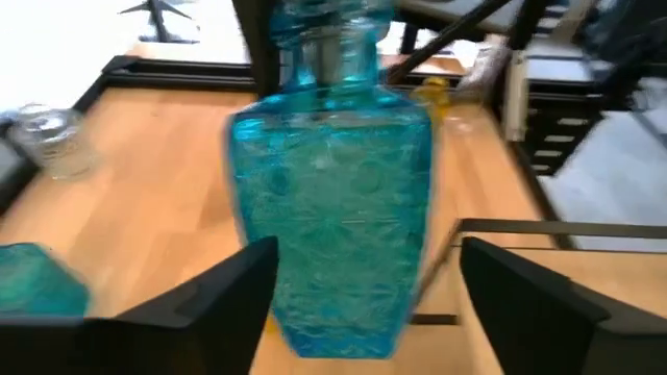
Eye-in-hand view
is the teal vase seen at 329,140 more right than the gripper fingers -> no
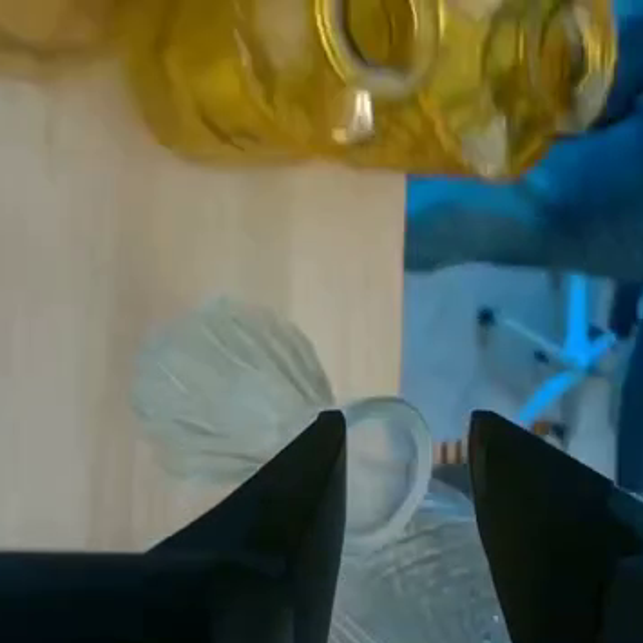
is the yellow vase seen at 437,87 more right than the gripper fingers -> yes
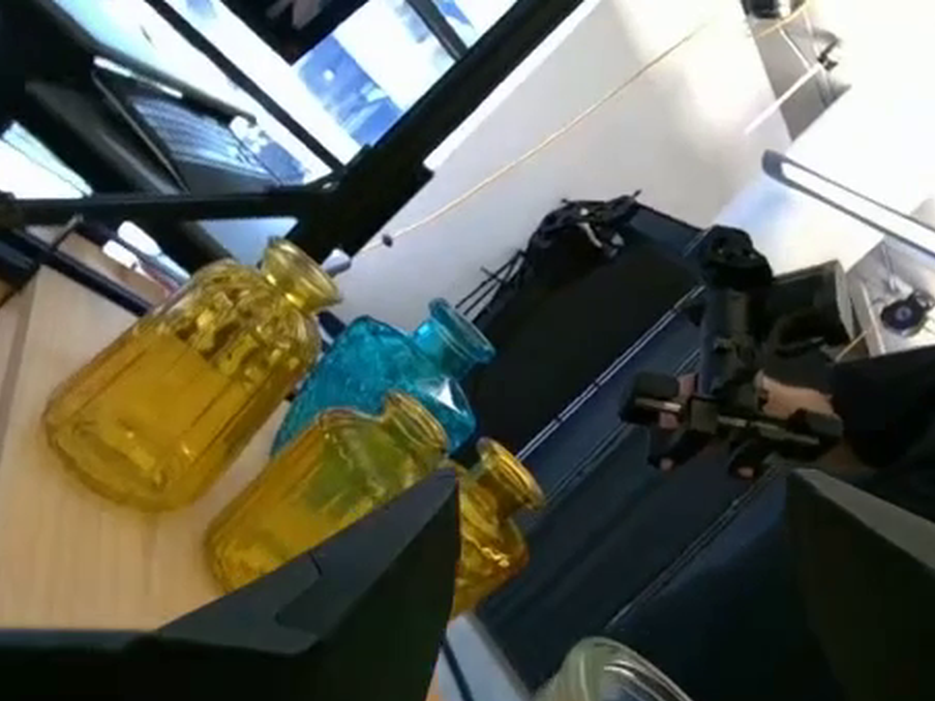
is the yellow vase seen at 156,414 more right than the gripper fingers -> no
